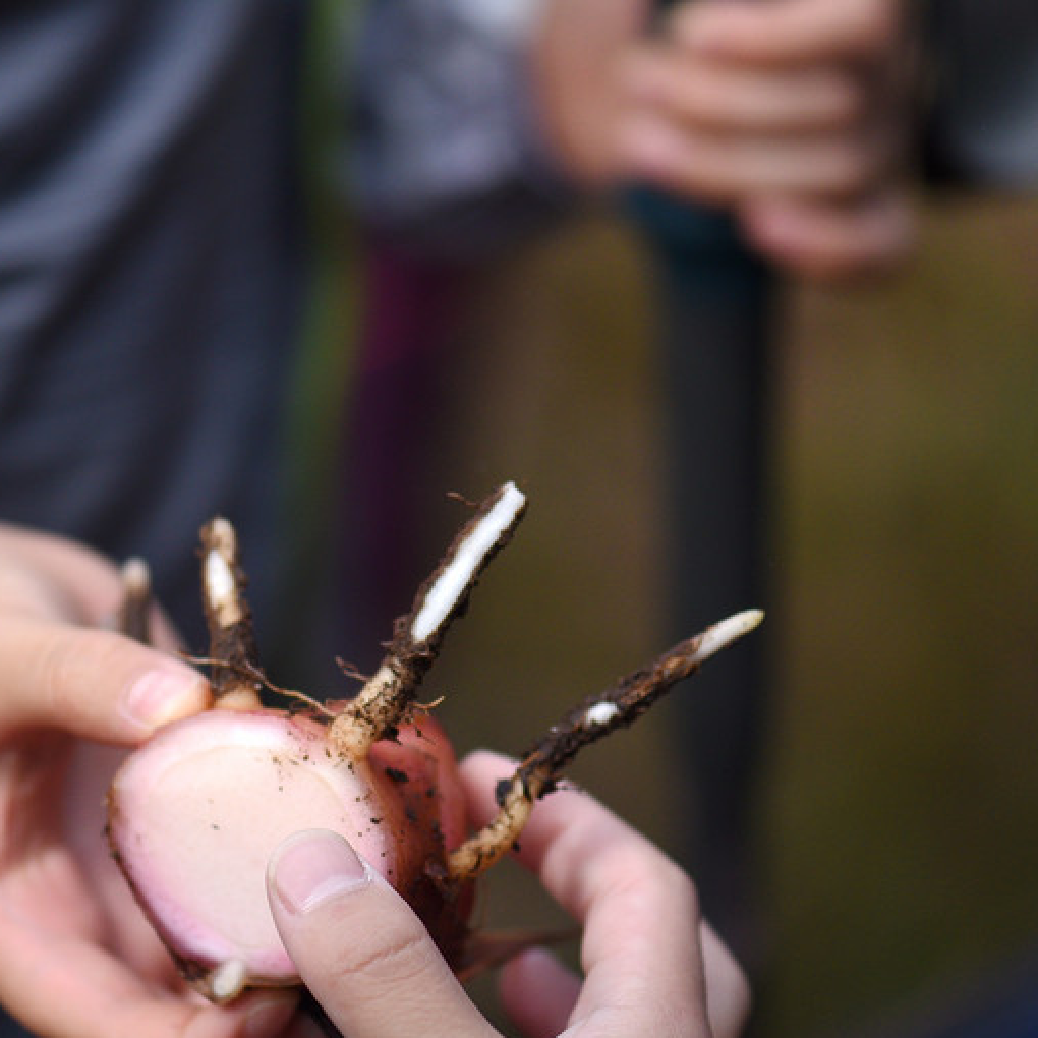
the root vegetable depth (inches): 17.3
